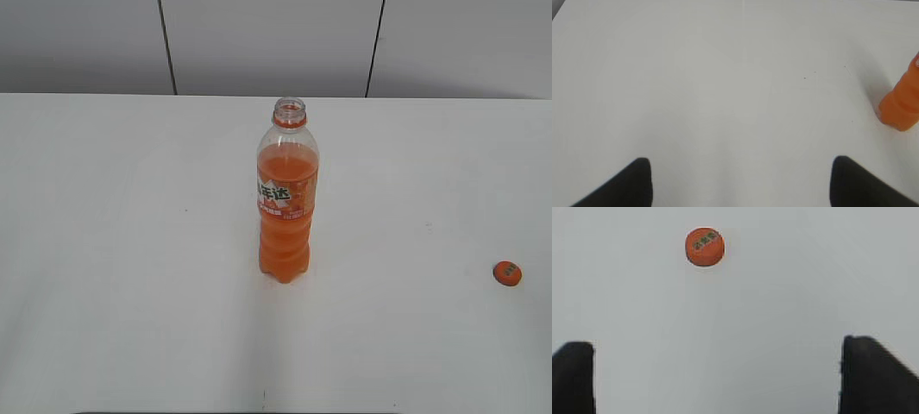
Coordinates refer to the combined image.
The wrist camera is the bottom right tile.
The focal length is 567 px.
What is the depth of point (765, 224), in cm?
43.1
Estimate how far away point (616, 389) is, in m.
0.355
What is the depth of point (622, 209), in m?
0.443
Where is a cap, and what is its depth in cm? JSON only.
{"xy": [705, 246], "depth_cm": 40.7}
